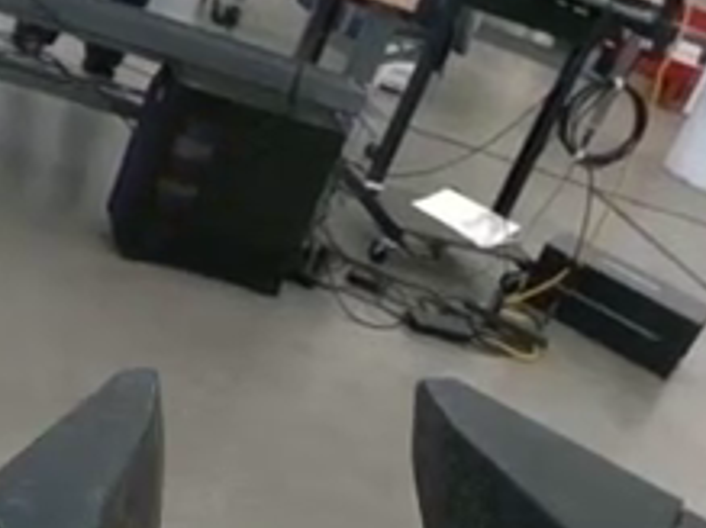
**Question:** Does the spot at pixel (320,400) appear deeper in the image than the spot at pixel (62,133)? (yes/no)
**Answer:** No.

**Question:** Estimate depth: the spot at pixel (17,162). Answer in centimetres. Number only.
**Answer:** 232

**Question:** Kindly provide the distance between the spot at pixel (533,275) and the spot at pixel (240,191). Answer in centimetres. Number only.
**Answer:** 93

